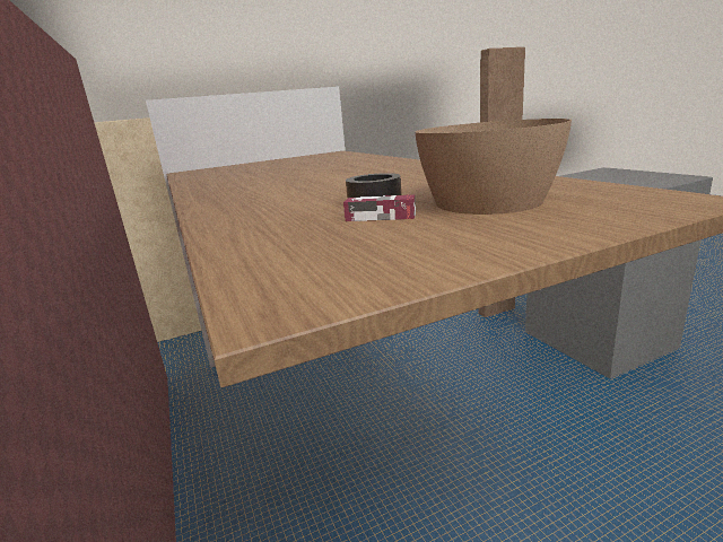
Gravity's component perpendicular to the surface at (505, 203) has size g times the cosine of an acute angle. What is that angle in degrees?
69
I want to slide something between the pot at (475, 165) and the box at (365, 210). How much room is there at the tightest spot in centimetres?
3.7
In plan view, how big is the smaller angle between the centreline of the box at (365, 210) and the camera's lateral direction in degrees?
11
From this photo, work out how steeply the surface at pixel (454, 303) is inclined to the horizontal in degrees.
90
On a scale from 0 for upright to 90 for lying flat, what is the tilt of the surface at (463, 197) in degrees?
20
